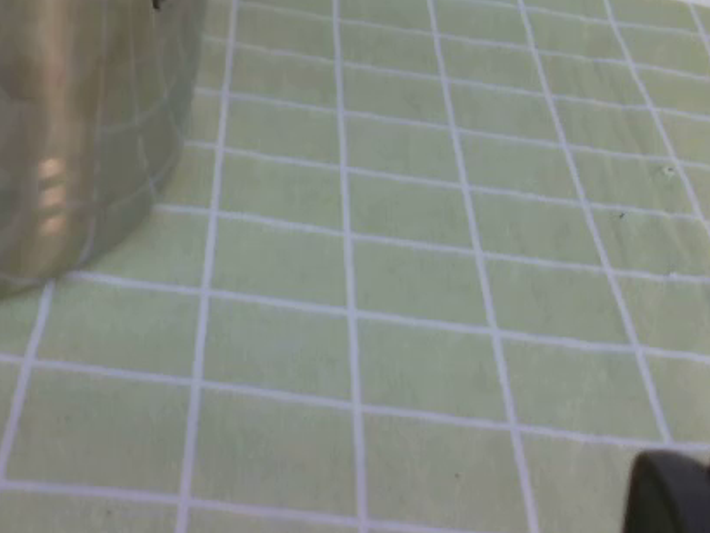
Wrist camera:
Comparing the surface at <344, 507> with the surface at <297, 25>, the object at greater depth is the surface at <297, 25>.
A straight line from the surface at <344, 507> to the surface at <297, 25> would be 9.8 inches long.
The straight-line distance between the surface at <594, 256> and the surface at <577, 299> is 1.1 inches.
The range from the camera to the surface at <594, 256> is 16.0 inches.
